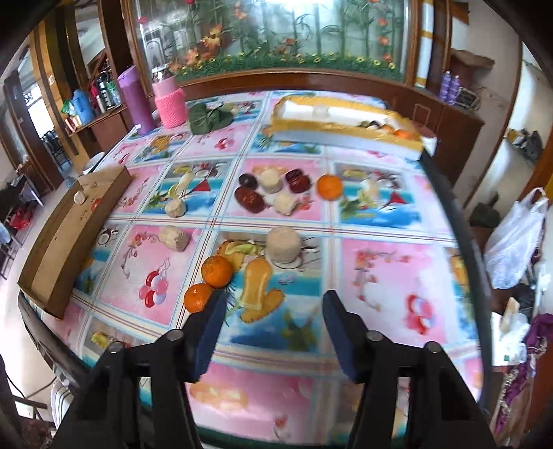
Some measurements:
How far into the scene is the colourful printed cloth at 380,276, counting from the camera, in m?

That's 0.204 meters.

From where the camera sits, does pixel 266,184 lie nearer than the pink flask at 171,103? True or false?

True

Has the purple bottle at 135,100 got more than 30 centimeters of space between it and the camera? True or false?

True

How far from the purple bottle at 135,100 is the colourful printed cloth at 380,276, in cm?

Roughly 69.6 centimeters.

